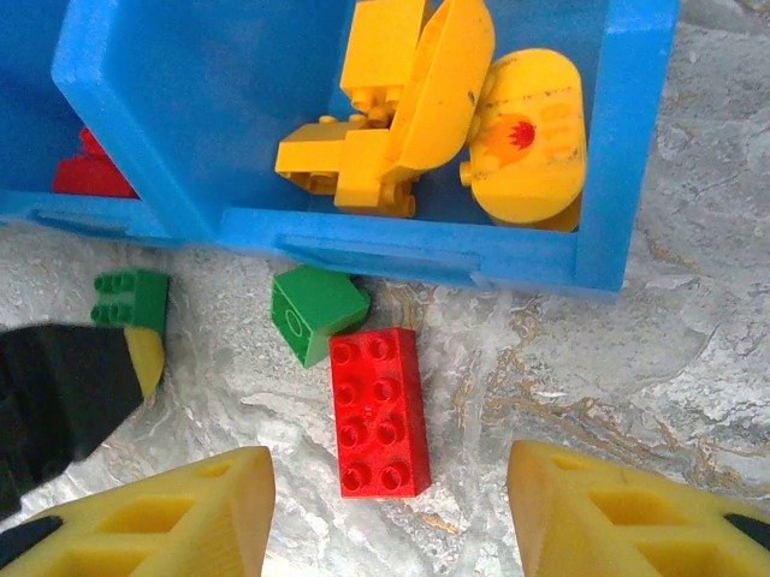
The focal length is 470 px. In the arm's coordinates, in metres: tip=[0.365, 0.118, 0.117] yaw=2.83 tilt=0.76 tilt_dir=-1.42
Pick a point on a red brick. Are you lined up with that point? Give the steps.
Red brick: pixel (378, 410)
Spot straight below the gripper: (491, 430)
Offset right in the image ≈ -0.040 m
Offset up in the image ≈ 0.008 m
Image right, in the arm's axes = (cos(yaw), sin(yaw)) = (cos(2.83), sin(2.83)) = (-0.952, 0.307)
Image up, in the arm's axes = (-sin(yaw), cos(yaw)) = (-0.307, -0.952)
Move = offset right × image right + offset up × image up = -0.040 × (-0.952, 0.307) + 0.008 × (-0.307, -0.952) = (0.036, -0.020) m
Goal = tip + move = (0.365, 0.118) + (0.036, -0.020) = (0.401, 0.098) m
Distance to move = √(0.036² + (-0.020)²) = 0.041 m
Lined up (within 0.02 m)? 0.041 ≥ 0.02, so no
